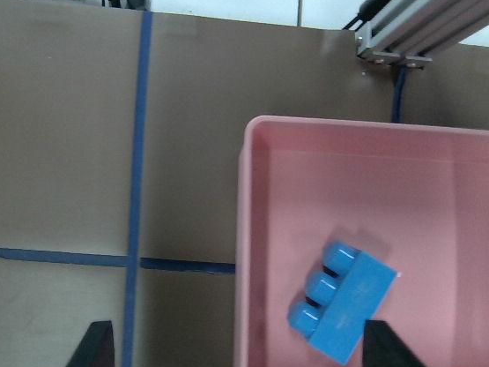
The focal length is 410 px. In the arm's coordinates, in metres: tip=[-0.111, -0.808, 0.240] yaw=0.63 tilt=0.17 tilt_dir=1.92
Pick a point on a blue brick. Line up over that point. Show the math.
Blue brick: at (349, 297)
Where the gripper would land: (212, 249)
Gap right in the image ≈ 0.114 m
Gap up in the image ≈ -0.036 m
Image right, in the arm's axes = (cos(yaw), sin(yaw)) = (cos(0.63), sin(0.63)) = (0.808, 0.589)
Image up, in the arm's axes = (-sin(yaw), cos(yaw)) = (-0.589, 0.808)
Move = gap right × image right + gap up × image up = 0.114 × (0.808, 0.589) + (-0.036) × (-0.589, 0.808) = (0.113, 0.038) m
Goal = tip + move = (-0.111, -0.808) + (0.113, 0.038) = (0.002, -0.770) m
Length of the move = √(0.113² + 0.038²) = 0.119 m
Already lined up (within 0.02 m)? 0.119 ≥ 0.02, so no
